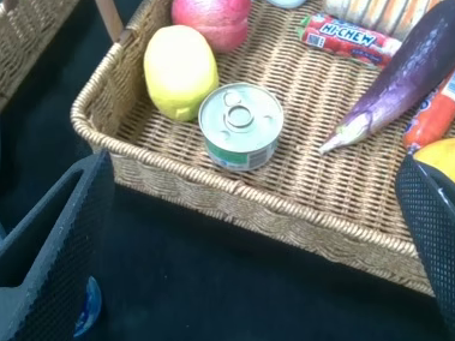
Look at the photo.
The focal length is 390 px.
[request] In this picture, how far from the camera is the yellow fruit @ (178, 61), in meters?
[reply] 0.312 m
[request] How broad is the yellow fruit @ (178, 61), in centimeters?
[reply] 5.8 cm
